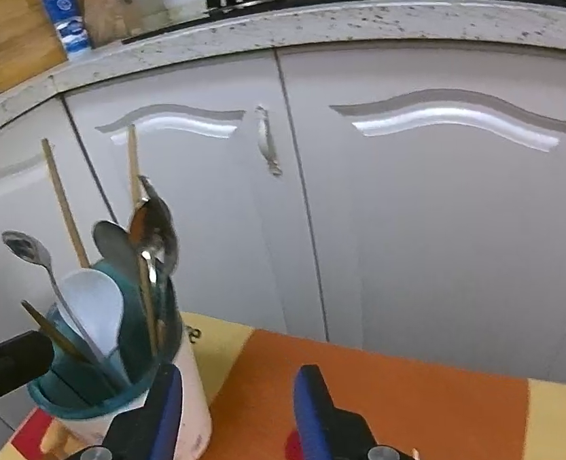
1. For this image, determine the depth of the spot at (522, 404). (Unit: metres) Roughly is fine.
I'd estimate 0.28m.
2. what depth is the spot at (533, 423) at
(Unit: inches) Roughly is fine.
Close to 10in.
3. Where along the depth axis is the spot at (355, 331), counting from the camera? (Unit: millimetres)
The camera is 768mm from the spot at (355, 331).
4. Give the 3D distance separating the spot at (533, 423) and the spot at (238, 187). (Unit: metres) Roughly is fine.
About 0.54m, straight-line.
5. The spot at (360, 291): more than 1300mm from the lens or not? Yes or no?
No.
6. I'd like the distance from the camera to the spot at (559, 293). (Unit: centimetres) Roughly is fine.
Looks like 53cm.
